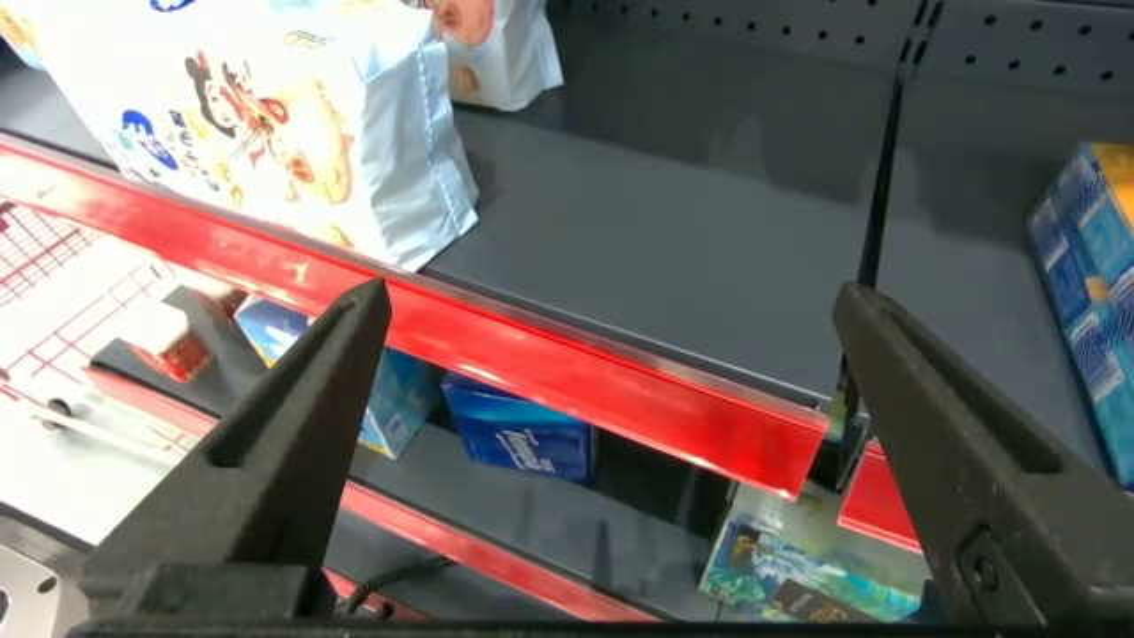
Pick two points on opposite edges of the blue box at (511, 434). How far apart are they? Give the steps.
Real size ≈ 15.5 cm
Edges: (453, 412), (592, 464)
Apparent size = √((592 - 453)² + (464 - 412)²) = 148 px
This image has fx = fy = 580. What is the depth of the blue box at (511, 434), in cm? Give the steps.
Distance = focal length × real size / apparent size = 580 × 15.5 / 148 = 60.7 cm
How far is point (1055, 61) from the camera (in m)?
0.36
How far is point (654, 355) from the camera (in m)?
0.26
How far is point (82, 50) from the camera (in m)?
0.26
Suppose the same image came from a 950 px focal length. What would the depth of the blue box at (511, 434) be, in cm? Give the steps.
Distance = focal length × real size / apparent size = 950 × 15.5 / 148 = 99.5 cm
